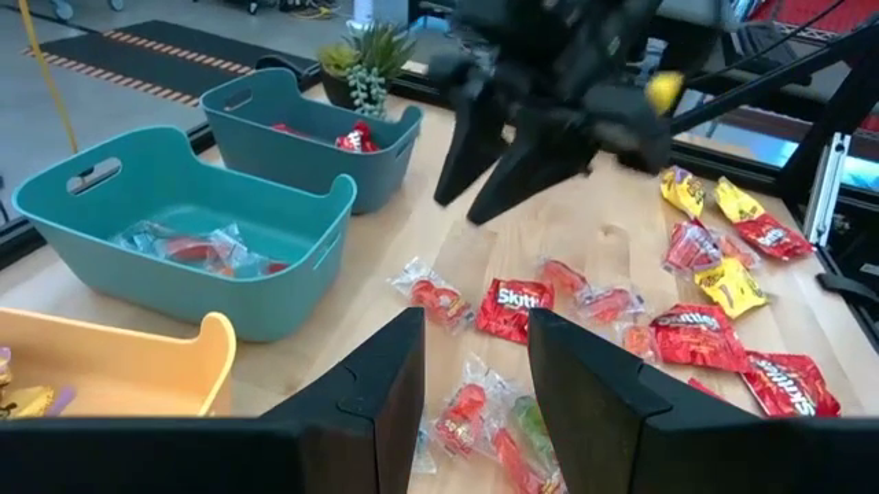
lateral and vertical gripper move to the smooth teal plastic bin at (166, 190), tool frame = Left: 25.9cm / down: 2.8cm.
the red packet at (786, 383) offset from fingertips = Right: 26.2cm / down: 16.3cm / forward: 19.8cm.
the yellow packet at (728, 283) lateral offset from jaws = Right: 26.8cm.
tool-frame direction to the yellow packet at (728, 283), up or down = Down.
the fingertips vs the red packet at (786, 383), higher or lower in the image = Higher.
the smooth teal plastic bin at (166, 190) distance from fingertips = 39.3cm.
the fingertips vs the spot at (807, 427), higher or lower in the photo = Higher.
